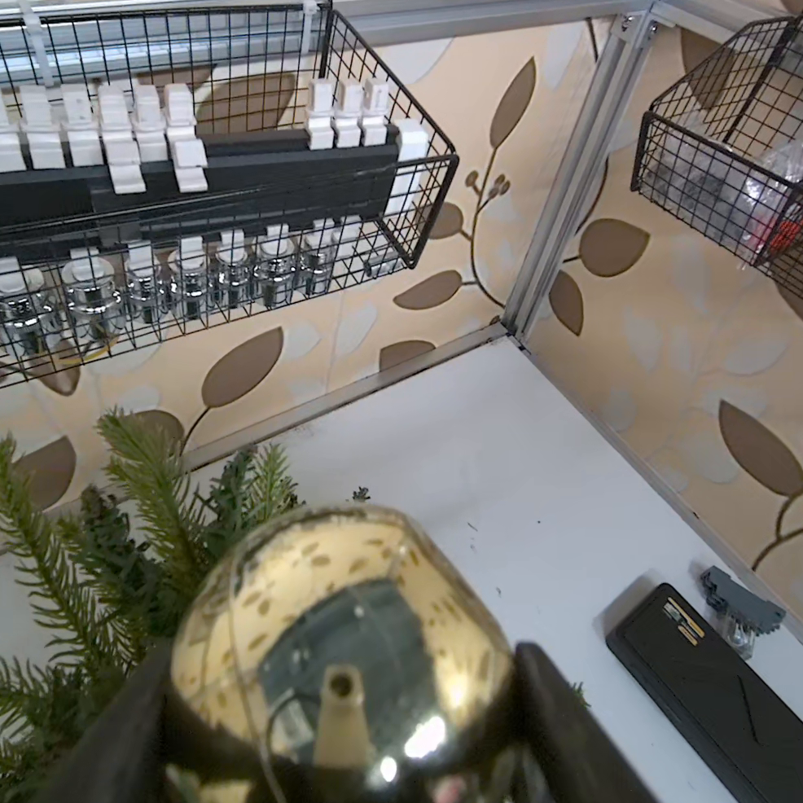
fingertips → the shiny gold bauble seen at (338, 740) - 0.029 meters.
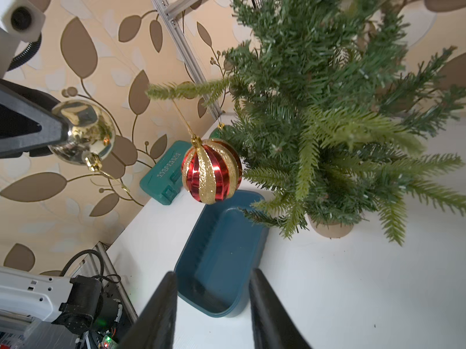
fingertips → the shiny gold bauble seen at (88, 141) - 0.149 meters.
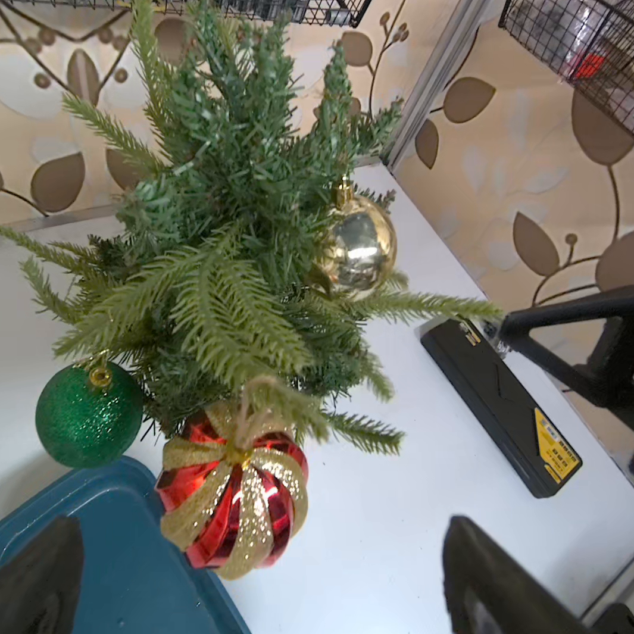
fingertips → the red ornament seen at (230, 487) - 0.073 meters.
